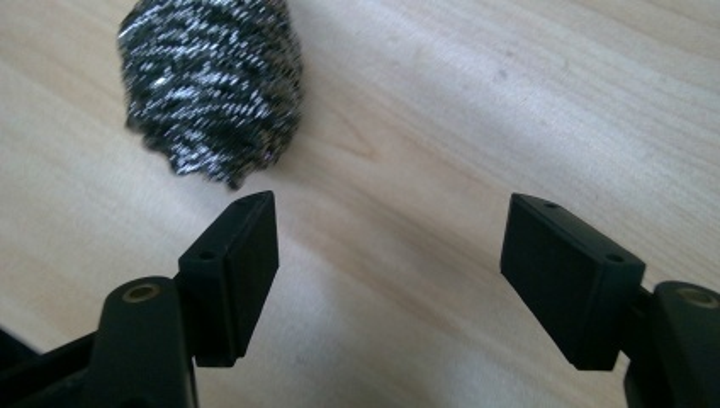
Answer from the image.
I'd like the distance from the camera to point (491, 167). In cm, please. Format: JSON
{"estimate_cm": 13.2}
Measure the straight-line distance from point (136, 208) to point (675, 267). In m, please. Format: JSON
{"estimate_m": 0.199}
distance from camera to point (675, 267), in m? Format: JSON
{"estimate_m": 0.128}
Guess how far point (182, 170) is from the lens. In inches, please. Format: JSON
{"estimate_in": 4.1}
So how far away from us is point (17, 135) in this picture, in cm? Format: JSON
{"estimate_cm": 14.6}
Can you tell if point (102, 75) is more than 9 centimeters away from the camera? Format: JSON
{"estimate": true}
